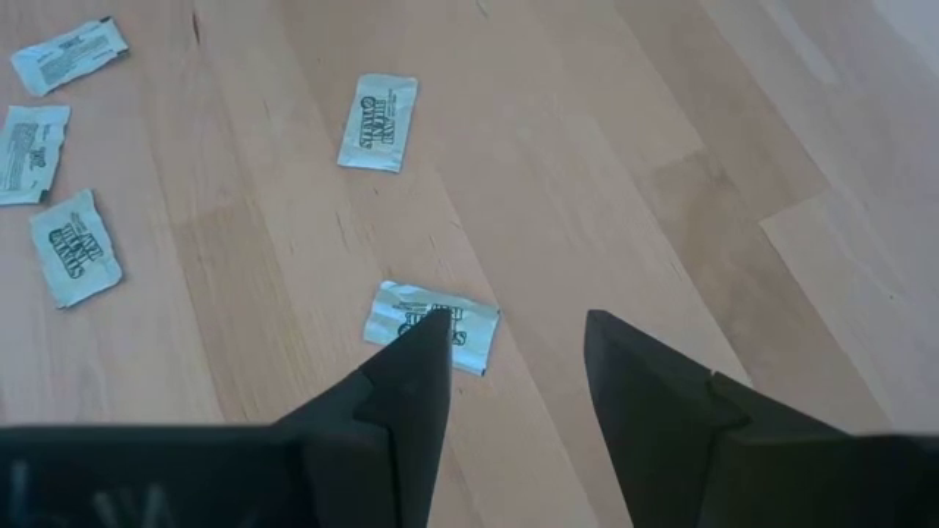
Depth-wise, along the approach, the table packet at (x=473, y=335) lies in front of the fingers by 0.11m.
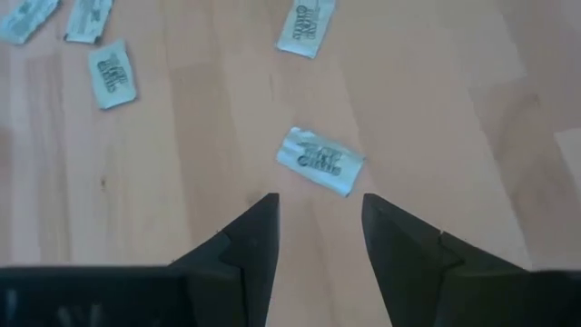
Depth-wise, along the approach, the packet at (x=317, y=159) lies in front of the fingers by 0.12m.
